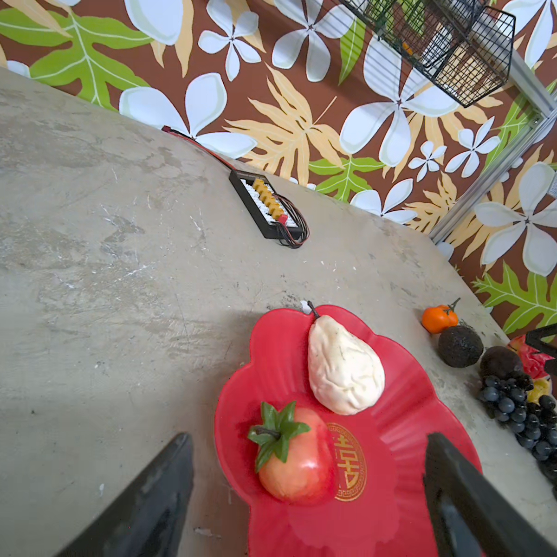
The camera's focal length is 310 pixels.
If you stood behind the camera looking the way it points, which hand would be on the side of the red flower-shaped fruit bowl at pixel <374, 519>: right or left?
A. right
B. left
A. right
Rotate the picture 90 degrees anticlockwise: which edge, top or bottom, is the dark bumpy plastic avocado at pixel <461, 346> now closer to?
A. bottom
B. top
B. top
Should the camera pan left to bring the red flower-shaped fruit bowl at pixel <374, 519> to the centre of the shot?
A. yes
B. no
B. no
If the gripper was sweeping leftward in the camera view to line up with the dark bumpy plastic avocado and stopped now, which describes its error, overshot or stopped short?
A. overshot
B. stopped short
A. overshot
